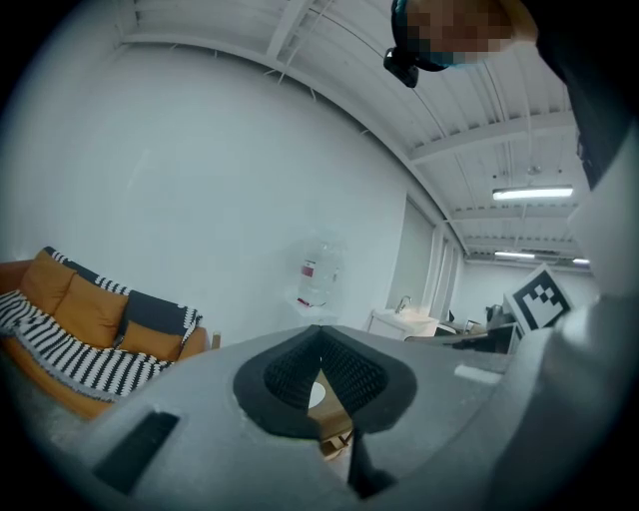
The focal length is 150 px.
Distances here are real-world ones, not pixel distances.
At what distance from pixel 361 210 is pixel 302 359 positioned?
1.534 metres

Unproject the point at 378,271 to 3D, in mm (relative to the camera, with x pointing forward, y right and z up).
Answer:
(1647, 666, -213)

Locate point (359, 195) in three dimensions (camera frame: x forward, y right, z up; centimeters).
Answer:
(145.0, 40.1, 59.2)

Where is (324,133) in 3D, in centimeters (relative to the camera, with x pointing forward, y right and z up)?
(121.9, 4.4, 115.0)

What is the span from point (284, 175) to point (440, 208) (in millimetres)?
3098

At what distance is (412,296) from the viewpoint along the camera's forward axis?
2.484 m

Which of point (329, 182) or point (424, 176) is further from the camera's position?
point (424, 176)

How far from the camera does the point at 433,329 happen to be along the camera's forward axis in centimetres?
167.7

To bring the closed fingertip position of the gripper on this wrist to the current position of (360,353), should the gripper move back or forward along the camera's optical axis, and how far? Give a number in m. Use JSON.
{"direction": "back", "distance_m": 0.038}

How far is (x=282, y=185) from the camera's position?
105.3cm

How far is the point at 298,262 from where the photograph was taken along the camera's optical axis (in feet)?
3.758

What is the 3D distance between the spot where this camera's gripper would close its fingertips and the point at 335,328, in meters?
0.011

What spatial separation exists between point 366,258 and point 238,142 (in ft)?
5.019

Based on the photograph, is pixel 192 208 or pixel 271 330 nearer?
pixel 192 208

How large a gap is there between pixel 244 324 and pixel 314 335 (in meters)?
1.122

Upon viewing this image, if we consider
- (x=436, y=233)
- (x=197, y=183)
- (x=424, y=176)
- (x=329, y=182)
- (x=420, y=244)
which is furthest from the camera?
(x=436, y=233)

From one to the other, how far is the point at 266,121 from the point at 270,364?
147.9cm

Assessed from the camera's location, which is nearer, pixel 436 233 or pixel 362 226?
pixel 362 226

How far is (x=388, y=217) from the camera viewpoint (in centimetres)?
170.9

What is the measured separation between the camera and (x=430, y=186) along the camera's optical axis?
80.97 inches

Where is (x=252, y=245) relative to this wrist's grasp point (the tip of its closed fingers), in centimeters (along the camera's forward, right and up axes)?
(86.5, -47.3, 11.0)

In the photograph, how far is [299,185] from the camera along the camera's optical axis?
1.118 m

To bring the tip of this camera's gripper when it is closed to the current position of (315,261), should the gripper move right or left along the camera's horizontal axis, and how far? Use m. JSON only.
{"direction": "left", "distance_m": 0.043}

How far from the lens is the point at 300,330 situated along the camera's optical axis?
99 mm

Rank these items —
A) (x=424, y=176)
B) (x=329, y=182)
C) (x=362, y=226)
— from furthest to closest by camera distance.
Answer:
(x=424, y=176) > (x=362, y=226) > (x=329, y=182)

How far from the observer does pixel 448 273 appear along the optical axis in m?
3.303

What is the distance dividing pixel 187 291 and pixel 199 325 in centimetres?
24.8
